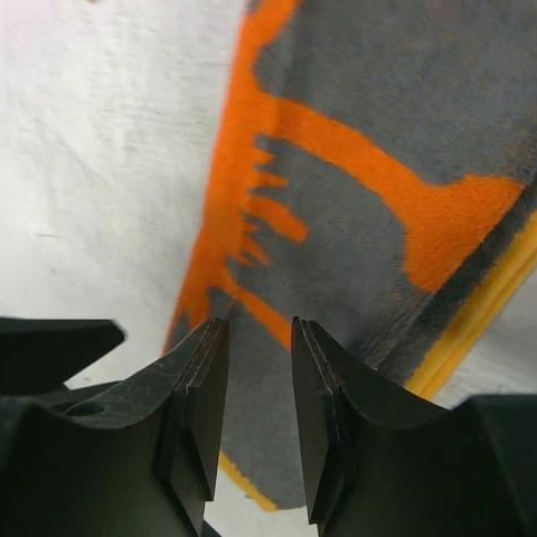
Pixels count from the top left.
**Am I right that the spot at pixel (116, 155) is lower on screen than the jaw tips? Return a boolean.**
false

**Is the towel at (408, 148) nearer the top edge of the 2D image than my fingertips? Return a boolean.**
true

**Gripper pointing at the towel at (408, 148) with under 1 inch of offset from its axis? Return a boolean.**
false

